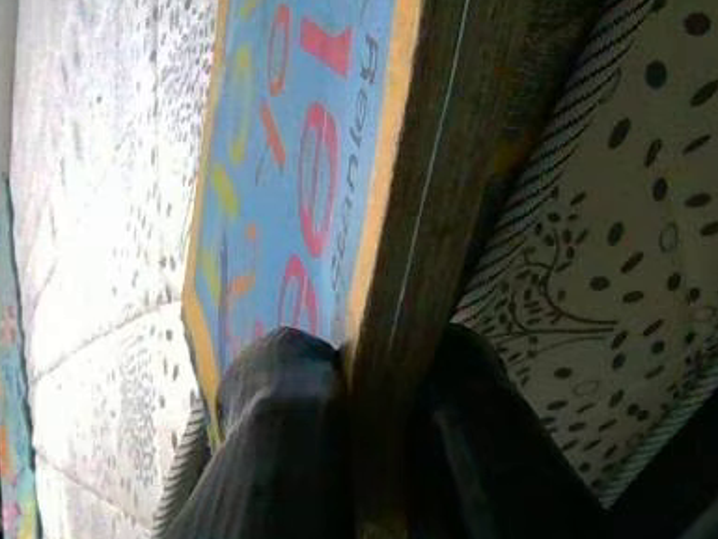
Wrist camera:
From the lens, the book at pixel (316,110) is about five inches away.
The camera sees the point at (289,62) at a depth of six inches.
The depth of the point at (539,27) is eight inches.
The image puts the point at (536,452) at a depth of three inches.
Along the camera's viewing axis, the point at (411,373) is three inches out.
